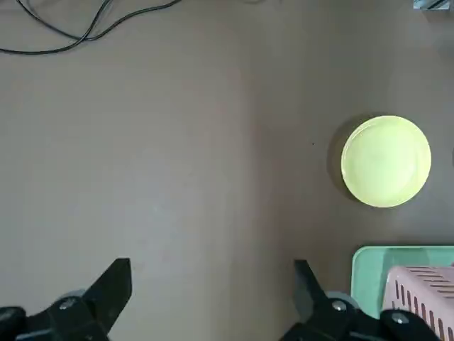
Q1. Do we move right or left to line up with the pink basket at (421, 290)?
A1. Right.

Q2. How far forward along the gripper's pointing direction does the pink basket sit relative to the gripper's fingertips, in millimetres?
A2. 228 millimeters.

Q3. For alignment with the pink basket, how much vertical motion in the tool frame does the gripper need, in millimetres?
A3. Down 148 millimeters.

